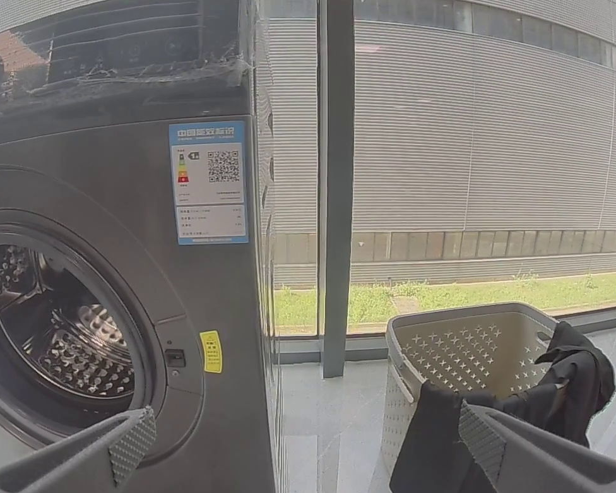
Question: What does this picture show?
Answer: A gripper's two jaws are in front of a front-loading washing machine and a laundry basket with dark cloth hanging over its side, next to a large window.

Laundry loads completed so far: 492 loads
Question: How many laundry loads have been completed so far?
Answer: 492 loads

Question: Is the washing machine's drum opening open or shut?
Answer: Open

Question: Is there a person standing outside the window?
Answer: No, there is nobody outside the window.

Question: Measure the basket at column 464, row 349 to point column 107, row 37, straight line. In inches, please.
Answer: 29.9 inches

